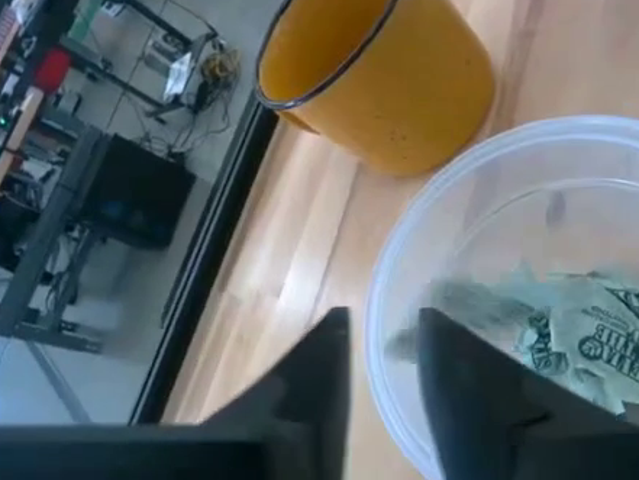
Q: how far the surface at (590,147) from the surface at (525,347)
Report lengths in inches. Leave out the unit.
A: 3.2
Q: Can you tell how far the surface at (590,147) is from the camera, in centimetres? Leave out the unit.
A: 12.5
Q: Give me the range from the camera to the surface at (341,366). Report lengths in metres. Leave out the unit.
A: 0.079
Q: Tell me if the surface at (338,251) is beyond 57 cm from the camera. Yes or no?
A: No
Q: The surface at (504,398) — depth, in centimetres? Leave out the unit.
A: 6.3
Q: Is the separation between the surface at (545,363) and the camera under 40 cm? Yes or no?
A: Yes
